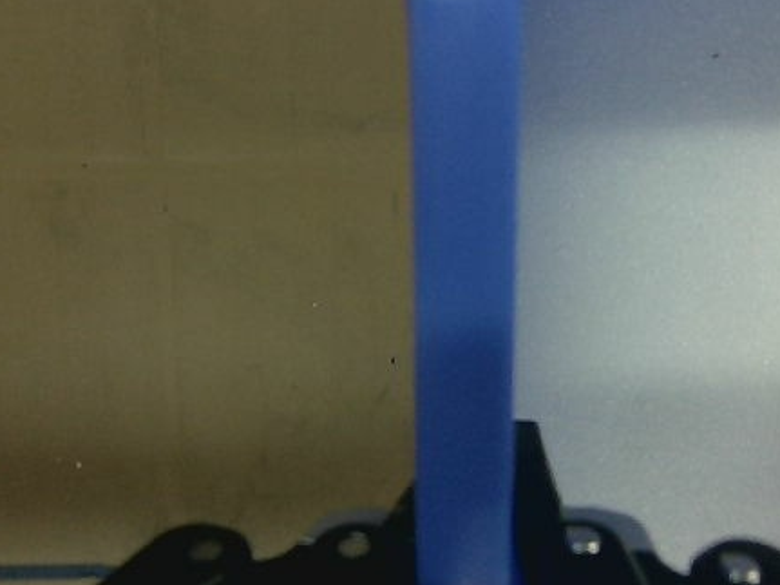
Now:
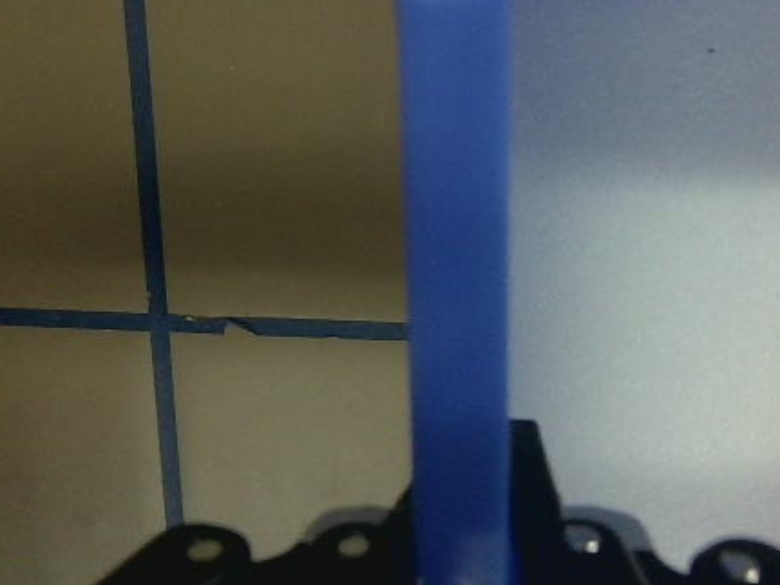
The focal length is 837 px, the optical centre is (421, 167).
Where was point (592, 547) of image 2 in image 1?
on the gripper
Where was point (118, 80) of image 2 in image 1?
out of view
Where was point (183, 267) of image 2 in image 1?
out of view
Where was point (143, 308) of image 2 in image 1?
out of view
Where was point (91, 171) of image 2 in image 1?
out of view
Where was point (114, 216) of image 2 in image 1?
out of view
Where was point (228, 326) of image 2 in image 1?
out of view
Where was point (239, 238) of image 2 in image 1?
out of view
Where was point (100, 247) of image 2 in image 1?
out of view
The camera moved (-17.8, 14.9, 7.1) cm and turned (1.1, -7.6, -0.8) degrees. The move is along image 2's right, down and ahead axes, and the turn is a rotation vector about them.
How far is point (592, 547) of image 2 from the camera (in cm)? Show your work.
Same point in image 1: it moves with the camera, so can't triangulate
Depth by eye ≈ 11.1 cm
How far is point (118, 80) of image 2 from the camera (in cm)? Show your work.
Same point in image 1: out of view, so can't triangulate
Depth by eye ≈ 39.8 cm
